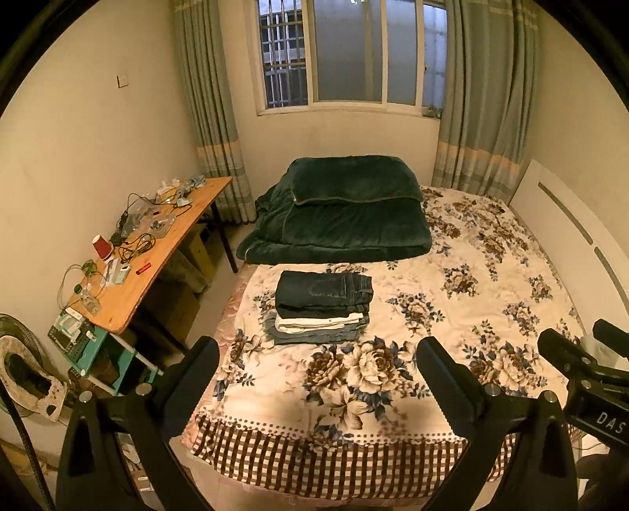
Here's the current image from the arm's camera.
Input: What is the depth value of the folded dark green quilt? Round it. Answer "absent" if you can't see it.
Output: 1.07 m
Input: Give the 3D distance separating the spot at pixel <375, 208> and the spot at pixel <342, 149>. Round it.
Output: 0.88 m
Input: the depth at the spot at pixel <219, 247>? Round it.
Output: 1.88 m
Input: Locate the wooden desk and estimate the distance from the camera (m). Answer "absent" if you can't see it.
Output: <130, 267>, 0.80 m
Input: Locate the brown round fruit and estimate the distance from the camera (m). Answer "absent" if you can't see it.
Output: absent
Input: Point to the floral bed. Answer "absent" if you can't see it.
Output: <472, 298>
